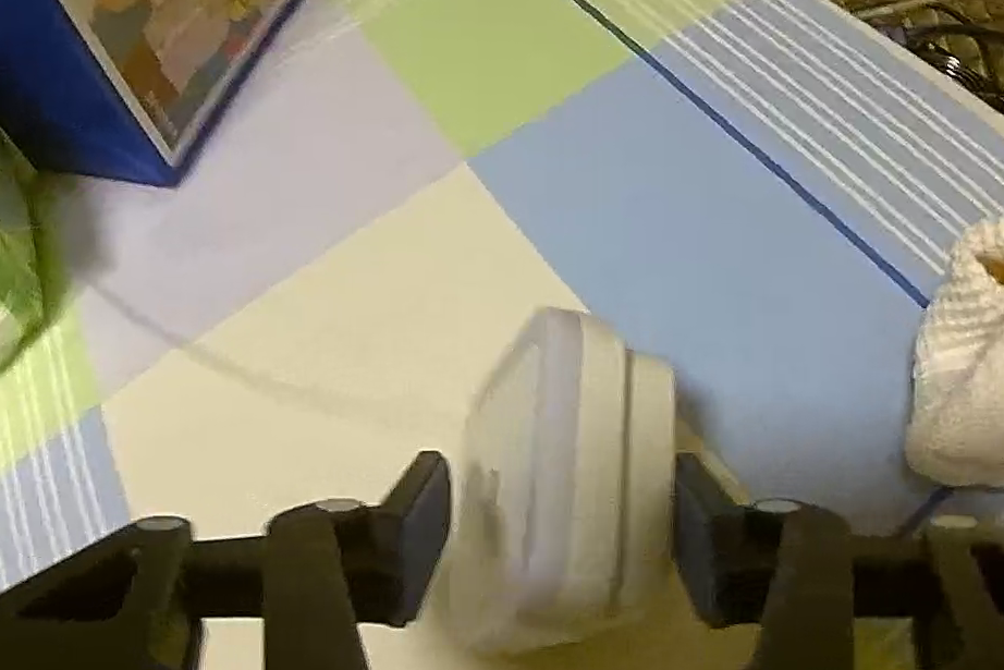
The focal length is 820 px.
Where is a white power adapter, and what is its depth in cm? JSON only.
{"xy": [560, 543], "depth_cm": 12.6}
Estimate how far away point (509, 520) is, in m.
0.13
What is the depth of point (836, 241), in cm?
22.9
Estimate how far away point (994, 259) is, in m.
0.16
